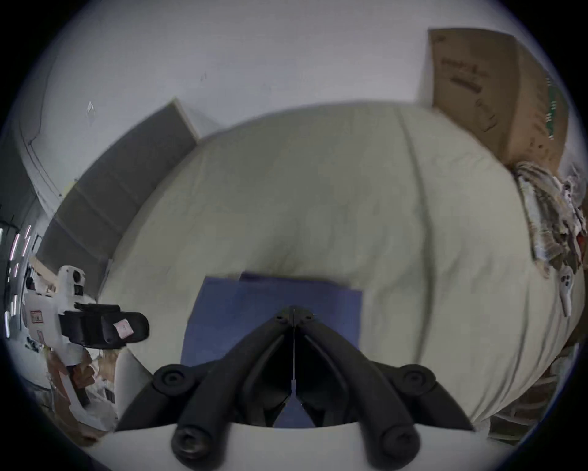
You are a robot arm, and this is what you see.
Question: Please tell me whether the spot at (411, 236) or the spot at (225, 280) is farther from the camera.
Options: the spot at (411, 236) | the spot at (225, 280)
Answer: the spot at (225, 280)

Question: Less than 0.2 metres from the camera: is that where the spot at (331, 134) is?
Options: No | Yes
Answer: No

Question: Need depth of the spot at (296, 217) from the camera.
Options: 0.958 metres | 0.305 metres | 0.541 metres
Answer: 0.305 metres

